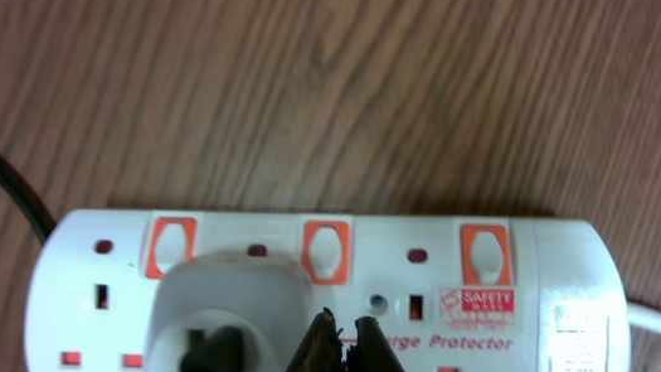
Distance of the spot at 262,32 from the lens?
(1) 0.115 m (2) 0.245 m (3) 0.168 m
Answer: 3
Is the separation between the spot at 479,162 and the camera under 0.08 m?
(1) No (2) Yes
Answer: 1
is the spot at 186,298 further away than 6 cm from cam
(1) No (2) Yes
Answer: 2
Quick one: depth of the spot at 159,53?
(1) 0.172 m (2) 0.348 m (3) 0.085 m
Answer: 1
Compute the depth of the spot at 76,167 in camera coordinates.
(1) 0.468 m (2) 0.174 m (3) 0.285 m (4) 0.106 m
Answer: 2
